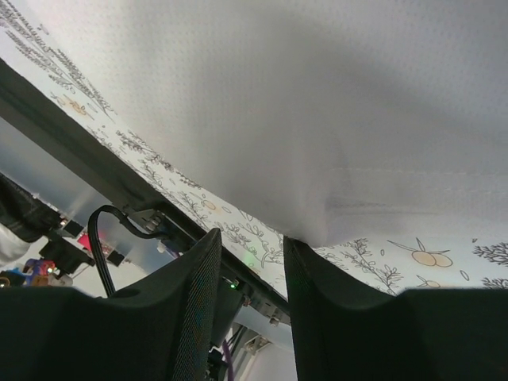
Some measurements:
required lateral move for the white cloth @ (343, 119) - Right
